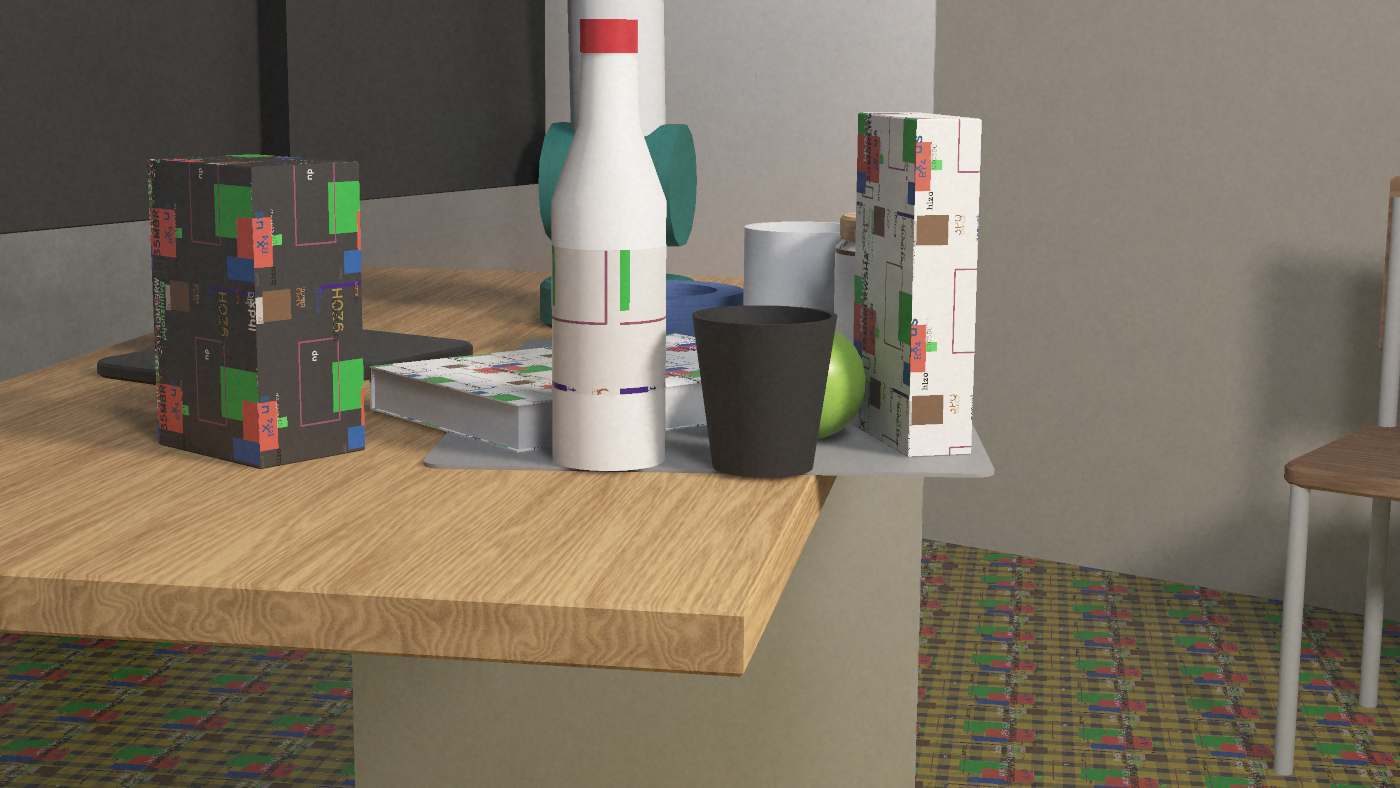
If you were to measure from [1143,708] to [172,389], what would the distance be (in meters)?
2.402

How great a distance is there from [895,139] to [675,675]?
101.4 cm

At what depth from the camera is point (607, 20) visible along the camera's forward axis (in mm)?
1018

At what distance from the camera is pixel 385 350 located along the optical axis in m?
1.388

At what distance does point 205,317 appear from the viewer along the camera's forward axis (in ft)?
3.498

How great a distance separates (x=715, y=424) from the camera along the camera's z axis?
3.397ft

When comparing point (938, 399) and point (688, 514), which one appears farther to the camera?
point (938, 399)

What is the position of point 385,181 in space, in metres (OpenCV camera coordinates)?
(-0.226, -0.153, 1.441)

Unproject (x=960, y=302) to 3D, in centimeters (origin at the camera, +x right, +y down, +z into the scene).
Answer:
(13.9, -4.9, 107.3)

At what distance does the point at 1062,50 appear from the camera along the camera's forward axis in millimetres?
3962

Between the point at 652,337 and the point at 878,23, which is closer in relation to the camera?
the point at 652,337

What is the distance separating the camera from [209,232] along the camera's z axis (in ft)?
3.458

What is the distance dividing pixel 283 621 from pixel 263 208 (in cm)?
28.1

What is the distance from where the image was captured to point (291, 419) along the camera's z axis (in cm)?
106.1

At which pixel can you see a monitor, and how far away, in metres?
(264, 95), 1.324 metres

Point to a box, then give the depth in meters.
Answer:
(257, 307), 1.036 meters

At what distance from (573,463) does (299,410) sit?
150 mm

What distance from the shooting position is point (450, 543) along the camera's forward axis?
900 millimetres

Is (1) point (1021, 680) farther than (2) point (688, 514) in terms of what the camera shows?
Yes
